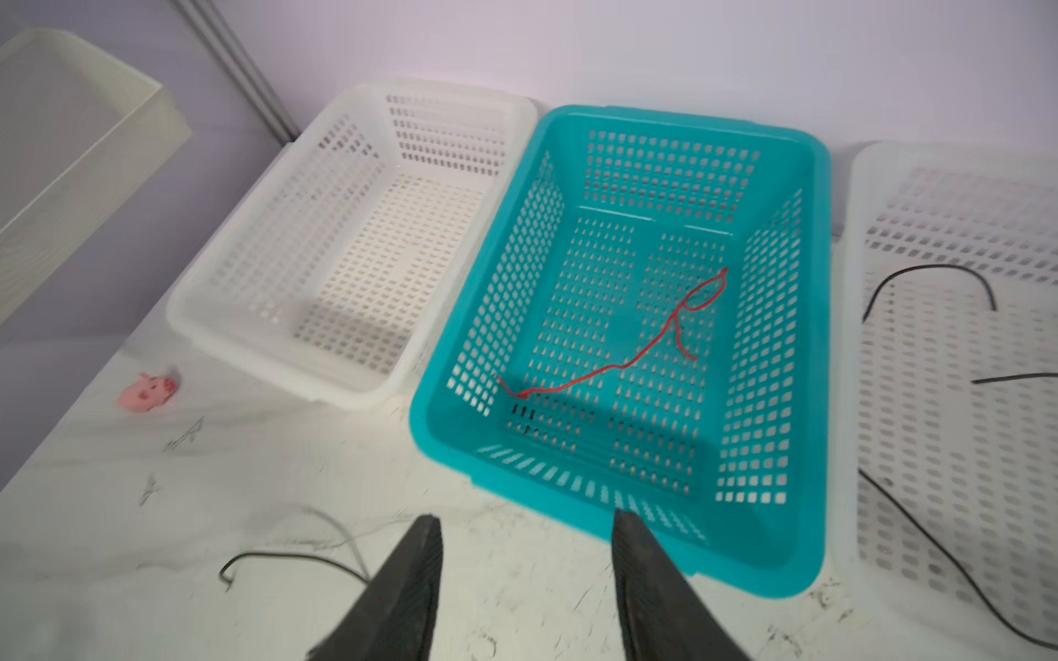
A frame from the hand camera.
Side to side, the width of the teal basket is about 0.264 m.
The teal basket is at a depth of 0.421 m.
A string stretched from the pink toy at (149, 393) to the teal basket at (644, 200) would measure 0.586 m.
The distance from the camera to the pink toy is 0.408 m.
